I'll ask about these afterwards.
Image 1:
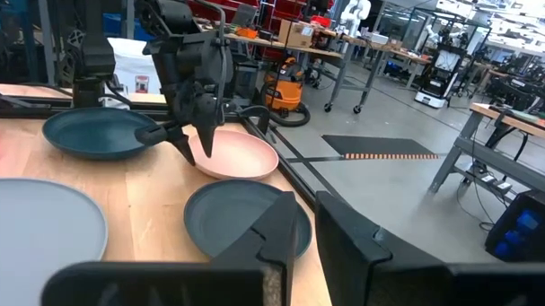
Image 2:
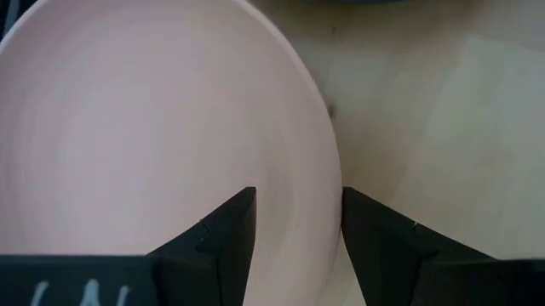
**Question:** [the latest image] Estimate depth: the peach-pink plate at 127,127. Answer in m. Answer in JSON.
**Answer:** {"result_m": 0.14}

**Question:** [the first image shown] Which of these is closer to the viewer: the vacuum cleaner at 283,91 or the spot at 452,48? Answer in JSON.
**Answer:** {"result": "vacuum cleaner at 283,91"}

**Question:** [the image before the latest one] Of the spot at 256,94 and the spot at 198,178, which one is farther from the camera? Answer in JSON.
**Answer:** {"result": "spot at 256,94"}

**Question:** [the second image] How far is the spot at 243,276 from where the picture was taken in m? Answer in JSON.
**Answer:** {"result_m": 0.08}

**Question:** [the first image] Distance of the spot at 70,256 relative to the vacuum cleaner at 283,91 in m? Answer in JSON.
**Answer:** {"result_m": 2.96}

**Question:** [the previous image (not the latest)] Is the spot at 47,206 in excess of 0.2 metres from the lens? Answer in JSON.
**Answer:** {"result": true}

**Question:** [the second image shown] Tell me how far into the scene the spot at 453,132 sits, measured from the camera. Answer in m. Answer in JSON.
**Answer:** {"result_m": 0.11}

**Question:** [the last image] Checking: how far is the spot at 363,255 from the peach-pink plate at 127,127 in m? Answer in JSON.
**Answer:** {"result_m": 0.13}

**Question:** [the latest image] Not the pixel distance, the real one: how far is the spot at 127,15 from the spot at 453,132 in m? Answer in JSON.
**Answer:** {"result_m": 0.16}

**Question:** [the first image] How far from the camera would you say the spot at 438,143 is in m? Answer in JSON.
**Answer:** {"result_m": 3.70}

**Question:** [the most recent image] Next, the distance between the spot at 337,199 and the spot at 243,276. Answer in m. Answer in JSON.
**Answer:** {"result_m": 0.06}

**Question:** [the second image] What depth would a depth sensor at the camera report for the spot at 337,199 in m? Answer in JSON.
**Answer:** {"result_m": 0.12}

